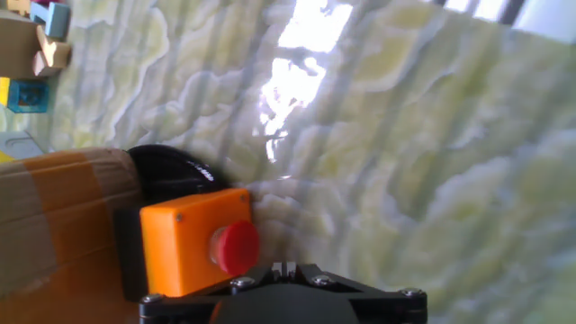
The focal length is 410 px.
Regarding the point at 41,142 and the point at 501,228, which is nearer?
the point at 501,228

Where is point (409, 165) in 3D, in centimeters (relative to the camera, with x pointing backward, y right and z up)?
(-26.9, 7.8, -0.5)

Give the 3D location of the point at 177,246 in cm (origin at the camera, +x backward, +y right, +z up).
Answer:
(-27.3, -7.6, -5.9)

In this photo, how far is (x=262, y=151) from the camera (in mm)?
325

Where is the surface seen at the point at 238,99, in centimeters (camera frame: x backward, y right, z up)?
(-33.3, -4.3, 4.8)

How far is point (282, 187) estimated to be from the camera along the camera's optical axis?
31.8 centimetres

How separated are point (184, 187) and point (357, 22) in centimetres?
19.0

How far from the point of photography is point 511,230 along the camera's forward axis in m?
0.244

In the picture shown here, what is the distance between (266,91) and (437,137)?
13.3 centimetres

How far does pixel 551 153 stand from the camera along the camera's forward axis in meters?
0.230

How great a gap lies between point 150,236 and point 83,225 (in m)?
0.065

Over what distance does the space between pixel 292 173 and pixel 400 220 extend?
88 millimetres

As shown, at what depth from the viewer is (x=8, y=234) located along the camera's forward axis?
10.50 inches

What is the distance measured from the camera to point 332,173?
29.6 cm

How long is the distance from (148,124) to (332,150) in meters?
0.191

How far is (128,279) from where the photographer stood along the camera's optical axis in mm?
307

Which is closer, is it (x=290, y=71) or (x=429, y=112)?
(x=429, y=112)

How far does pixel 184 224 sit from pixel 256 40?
0.497 ft

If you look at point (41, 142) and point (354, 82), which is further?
point (41, 142)

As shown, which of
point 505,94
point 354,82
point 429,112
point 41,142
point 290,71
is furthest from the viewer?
point 41,142

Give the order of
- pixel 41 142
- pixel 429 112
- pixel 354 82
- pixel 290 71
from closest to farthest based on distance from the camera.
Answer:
pixel 429 112 → pixel 354 82 → pixel 290 71 → pixel 41 142

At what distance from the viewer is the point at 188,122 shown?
361 mm

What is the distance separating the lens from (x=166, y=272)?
0.278m
